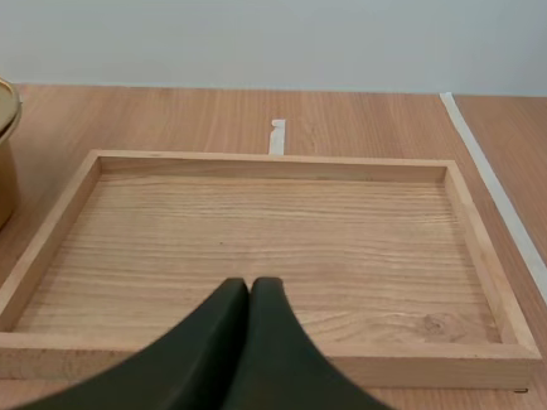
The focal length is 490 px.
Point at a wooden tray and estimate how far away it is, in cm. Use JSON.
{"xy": [377, 245], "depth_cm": 29.7}
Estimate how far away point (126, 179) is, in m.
0.34
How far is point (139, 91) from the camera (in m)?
0.47
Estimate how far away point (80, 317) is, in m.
0.25
